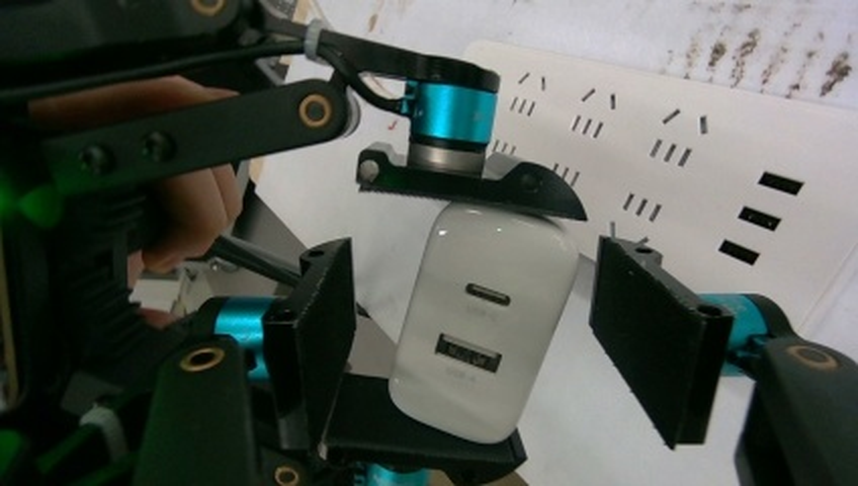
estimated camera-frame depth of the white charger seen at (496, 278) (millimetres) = 67
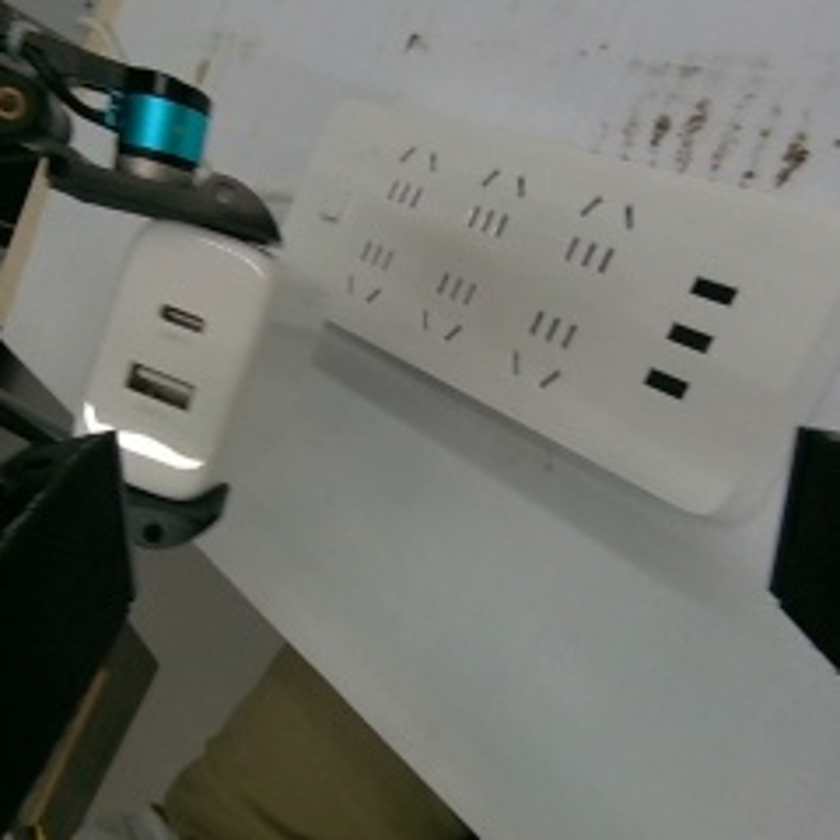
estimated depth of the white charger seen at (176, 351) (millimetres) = 131
